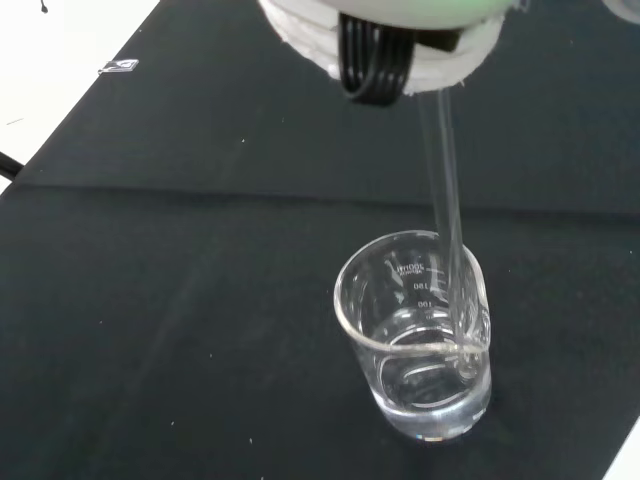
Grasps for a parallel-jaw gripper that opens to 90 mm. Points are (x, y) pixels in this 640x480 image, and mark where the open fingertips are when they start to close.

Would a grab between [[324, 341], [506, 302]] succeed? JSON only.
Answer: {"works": true}

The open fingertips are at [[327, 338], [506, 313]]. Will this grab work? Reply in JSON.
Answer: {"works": true}

